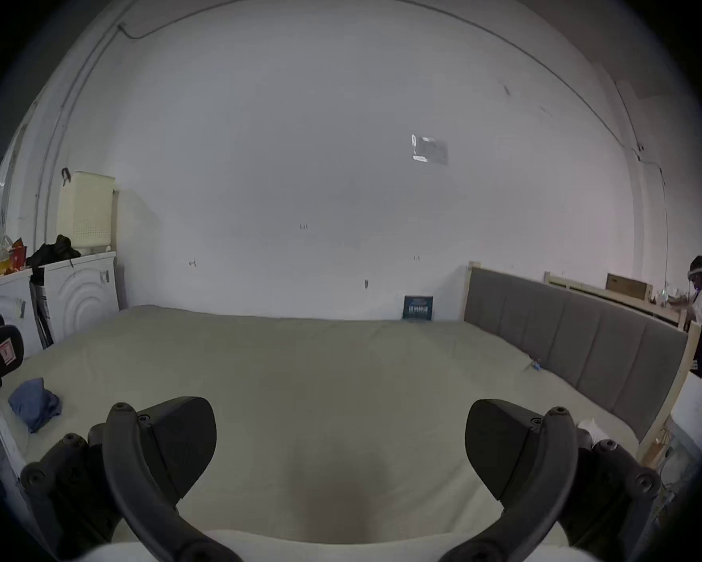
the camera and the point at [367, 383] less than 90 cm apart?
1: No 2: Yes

2

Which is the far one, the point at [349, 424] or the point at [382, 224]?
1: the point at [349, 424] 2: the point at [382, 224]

2

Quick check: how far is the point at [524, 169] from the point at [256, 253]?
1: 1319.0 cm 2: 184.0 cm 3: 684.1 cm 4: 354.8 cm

2

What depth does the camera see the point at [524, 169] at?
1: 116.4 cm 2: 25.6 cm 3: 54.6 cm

1

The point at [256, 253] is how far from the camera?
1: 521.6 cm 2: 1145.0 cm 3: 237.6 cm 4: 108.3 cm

4

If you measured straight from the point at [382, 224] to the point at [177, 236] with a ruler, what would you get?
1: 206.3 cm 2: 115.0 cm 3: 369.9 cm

2

